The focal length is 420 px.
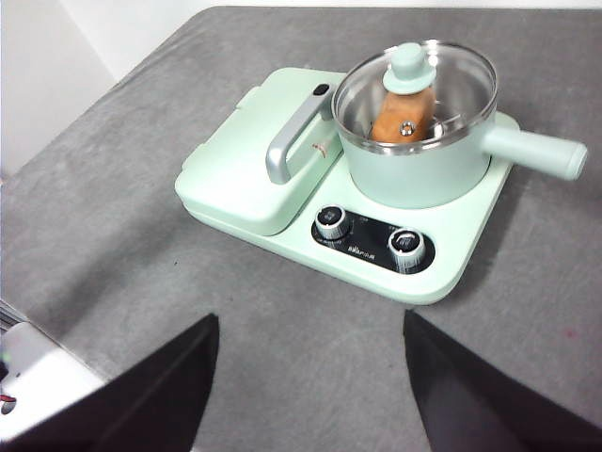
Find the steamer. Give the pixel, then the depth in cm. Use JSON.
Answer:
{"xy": [423, 174], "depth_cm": 39.8}

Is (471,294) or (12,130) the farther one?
(12,130)

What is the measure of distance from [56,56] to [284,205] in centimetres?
124.1

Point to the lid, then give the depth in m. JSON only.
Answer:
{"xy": [460, 81], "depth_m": 0.434}

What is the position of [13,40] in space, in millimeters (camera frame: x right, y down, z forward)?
(-837, -524, 1199)

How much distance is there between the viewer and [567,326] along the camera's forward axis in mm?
384

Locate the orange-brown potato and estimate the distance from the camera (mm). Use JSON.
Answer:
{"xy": [395, 118], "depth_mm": 416}

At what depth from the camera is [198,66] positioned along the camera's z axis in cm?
86.6

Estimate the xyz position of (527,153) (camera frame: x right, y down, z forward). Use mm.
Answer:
(194, -63, 378)

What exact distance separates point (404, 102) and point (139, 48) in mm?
1135

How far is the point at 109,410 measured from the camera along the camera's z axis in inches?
2.95

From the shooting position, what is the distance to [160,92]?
0.841 meters

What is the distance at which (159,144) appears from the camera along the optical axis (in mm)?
732

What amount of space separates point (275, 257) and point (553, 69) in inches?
18.22

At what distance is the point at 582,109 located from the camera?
0.531 m

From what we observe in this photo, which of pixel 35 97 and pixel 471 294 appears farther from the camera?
pixel 35 97

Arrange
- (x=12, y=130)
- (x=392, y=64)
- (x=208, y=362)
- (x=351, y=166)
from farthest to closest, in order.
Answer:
(x=12, y=130) → (x=351, y=166) → (x=392, y=64) → (x=208, y=362)

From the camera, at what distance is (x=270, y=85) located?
591 mm

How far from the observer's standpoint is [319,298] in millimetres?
468

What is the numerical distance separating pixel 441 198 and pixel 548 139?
105 mm
